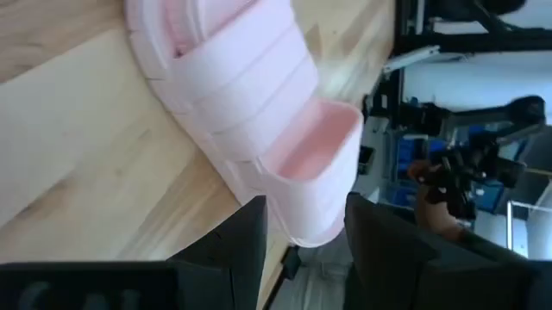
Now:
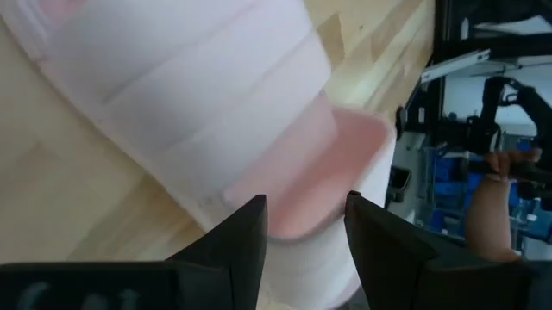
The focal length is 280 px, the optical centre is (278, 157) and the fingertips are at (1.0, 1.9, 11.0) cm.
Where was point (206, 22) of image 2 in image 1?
[253, 55]
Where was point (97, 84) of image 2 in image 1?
[191, 93]
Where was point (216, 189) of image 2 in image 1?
[254, 156]
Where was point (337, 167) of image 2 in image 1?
[323, 141]
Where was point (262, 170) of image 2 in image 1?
[279, 144]
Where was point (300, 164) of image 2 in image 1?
[299, 140]
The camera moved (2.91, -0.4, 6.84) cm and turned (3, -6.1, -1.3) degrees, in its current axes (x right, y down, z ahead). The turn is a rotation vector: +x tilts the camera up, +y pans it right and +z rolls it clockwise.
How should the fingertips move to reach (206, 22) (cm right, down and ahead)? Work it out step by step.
Same point in image 1: (253, 55)
Lens distortion: small
Corrected for the turn = (253, 55) rotated by (-3, 6.1, 1.3) degrees = (285, 71)
Shift in x = 285 - 206 = 79 px
Pixels from centre = 285 - 278 = 7 px
Depth = (focal length × move right - pixels from centre × move ahead) / shift = (280 × 2.91 - 7 × 6.84) / 79 = (814.8 - 47.88) / 79 = 766.92 / 79 = 9.7 cm
Right of the camera = (x - centre x) × depth / focal length = (206 - 278) × 9.7 / 280 = -2.5 cm
Down from the camera = (y - centre y) × depth / focal length = (22 - 157) × 9.7 / 280 = -4.7 cm
Offset = (right, down, depth) - fingertips = (-2.5, -4.7, 9.7) - (1.0, 1.9, 11.0) = (-3.5, -6.6, -1.3) cm
Would closing now pinch that exact spot? no
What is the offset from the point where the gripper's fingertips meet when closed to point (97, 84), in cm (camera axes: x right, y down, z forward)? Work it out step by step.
Same point in image 1: (191, 93)
Lens distortion: small
Corrected for the turn = (191, 93) rotated by (-3, 6.1, 1.3) degrees = (225, 108)
Shift in x = 225 - 97 = 128 px
Pixels from centre = 225 - 278 = -53 px
Depth = (focal length × move right - pixels from centre × move ahead) / shift = (280 × 2.91 - (-53) × 6.84) / 128 = (814.8 - (-362.52)) / 128 = 1177.32 / 128 = 9.2 cm
Right of the camera = (x - centre x) × depth / focal length = (97 - 278) × 9.2 / 280 = -5.9 cm
Down from the camera = (y - centre y) × depth / focal length = (84 - 157) × 9.2 / 280 = -2.4 cm
Offset = (right, down, depth) - fingertips = (-5.9, -2.4, 9.2) - (1.0, 1.9, 11.0) = (-6.9, -4.3, -1.8) cm
Would closing now pinch that exact spot? no
